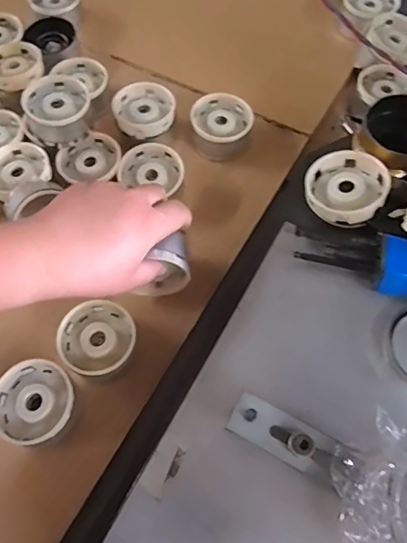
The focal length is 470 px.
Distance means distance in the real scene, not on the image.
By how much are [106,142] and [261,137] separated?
18.0cm

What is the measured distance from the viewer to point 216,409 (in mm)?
340

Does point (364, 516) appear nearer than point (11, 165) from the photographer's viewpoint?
Yes

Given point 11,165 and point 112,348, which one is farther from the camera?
point 11,165

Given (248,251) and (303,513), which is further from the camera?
(248,251)

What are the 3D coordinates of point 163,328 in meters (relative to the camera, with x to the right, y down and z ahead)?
(-0.038, 0.053, 0.435)

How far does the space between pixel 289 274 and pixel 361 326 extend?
0.07 m

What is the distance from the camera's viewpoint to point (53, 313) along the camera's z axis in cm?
43.5

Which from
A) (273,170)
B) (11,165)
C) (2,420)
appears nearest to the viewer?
(2,420)

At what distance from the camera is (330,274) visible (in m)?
0.39

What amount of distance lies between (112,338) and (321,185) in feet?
0.76

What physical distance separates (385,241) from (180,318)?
0.624ft

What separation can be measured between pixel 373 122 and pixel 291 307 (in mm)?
201

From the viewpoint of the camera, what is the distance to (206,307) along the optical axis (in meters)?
0.45

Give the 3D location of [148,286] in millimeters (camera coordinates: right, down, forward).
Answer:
(-52, 14, 441)

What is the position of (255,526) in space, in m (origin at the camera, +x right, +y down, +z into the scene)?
(0.033, 0.165, 0.309)

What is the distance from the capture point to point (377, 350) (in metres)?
0.37

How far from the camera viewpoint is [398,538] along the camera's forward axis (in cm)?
27.3

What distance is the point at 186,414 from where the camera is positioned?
1.110ft

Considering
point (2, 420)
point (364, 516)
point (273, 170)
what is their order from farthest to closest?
point (273, 170), point (2, 420), point (364, 516)

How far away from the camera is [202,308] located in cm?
44.7

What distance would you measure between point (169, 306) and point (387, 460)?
0.22m

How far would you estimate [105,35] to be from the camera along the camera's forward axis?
587 mm
